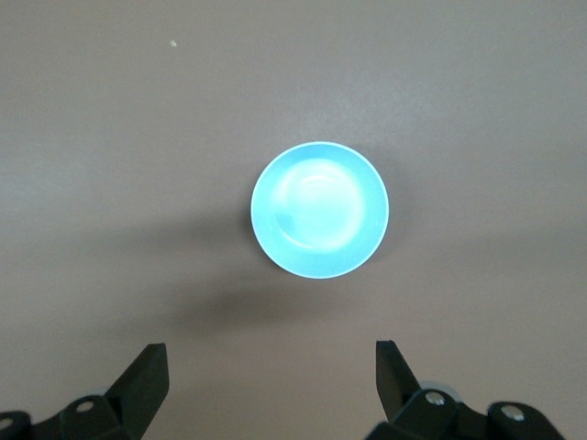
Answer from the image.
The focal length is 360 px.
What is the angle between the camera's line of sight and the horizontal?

Roughly 81 deg

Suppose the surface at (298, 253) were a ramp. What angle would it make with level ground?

Roughly 28 deg

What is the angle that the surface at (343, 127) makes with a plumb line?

Roughly 90 deg

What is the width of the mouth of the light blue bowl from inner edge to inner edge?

Roughly 12 cm

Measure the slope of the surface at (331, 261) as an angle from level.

Roughly 37 deg

